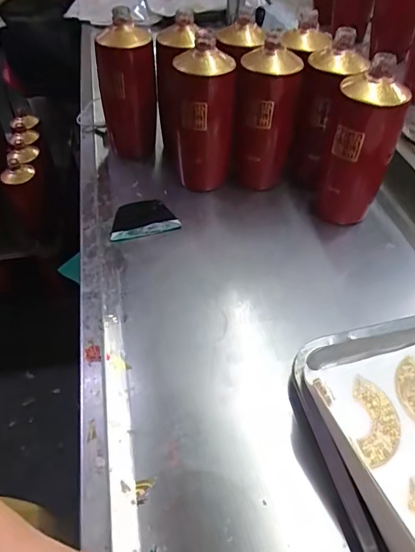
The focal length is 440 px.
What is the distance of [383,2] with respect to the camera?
863 millimetres

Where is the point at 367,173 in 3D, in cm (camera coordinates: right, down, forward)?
(20.2, -12.9, 54.8)

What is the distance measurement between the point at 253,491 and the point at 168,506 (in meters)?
0.07

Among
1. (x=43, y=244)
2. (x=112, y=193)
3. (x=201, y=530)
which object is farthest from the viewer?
(x=43, y=244)

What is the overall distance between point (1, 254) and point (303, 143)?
0.77 meters

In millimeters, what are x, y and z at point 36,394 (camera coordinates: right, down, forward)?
(-450, 310, 1151)

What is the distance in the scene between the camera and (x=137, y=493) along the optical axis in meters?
0.35

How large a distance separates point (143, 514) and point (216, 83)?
47.9 centimetres

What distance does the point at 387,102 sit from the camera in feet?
1.60

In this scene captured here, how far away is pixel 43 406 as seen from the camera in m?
1.14

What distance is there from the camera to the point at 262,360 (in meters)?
0.44

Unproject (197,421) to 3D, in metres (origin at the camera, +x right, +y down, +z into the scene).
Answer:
(-0.009, 0.130, 0.395)

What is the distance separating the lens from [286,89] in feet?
1.84

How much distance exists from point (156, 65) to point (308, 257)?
1.214 ft

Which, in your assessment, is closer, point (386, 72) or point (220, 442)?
point (220, 442)

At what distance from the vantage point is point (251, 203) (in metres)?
0.62

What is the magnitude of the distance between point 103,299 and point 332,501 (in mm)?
296

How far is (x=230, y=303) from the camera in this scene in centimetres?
49.2

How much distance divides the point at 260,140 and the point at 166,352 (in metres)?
0.33

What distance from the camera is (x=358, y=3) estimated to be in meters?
0.87

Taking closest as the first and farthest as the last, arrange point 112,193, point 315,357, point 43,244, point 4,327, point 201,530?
point 201,530, point 315,357, point 112,193, point 43,244, point 4,327

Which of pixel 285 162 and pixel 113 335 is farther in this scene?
pixel 285 162

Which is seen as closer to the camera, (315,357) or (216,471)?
(216,471)
